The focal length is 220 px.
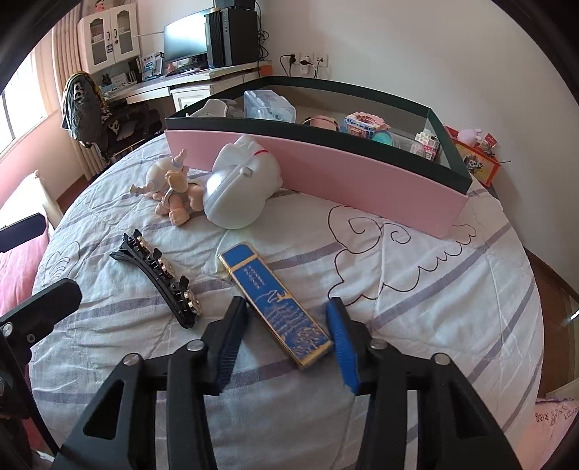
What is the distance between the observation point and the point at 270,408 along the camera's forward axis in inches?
3.20

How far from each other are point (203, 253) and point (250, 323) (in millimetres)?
59

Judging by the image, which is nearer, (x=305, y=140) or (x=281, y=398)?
(x=281, y=398)

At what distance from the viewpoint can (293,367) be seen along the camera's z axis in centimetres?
9.6

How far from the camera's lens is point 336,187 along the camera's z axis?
0.17 meters

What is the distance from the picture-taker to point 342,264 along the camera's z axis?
137 mm

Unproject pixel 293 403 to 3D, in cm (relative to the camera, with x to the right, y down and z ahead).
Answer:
(0.2, 7.9, 8.3)

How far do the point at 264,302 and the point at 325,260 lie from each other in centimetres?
5.0

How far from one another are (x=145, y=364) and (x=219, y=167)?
137mm

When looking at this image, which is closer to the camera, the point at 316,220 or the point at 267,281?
the point at 267,281

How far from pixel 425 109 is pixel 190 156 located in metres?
0.34

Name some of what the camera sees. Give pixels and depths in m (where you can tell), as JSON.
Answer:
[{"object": "red toy box", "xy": [474, 163]}, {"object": "round table", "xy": [434, 289], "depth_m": 0.122}, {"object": "black hair clip", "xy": [158, 275], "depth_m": 0.118}]

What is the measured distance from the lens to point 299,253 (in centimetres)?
14.3

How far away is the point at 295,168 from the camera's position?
0.17 m

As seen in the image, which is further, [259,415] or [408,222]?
[408,222]

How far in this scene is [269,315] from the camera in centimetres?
10.4

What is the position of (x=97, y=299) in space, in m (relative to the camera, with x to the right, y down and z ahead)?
(-0.136, 0.043, 0.110)

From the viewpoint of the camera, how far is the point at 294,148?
0.16 metres
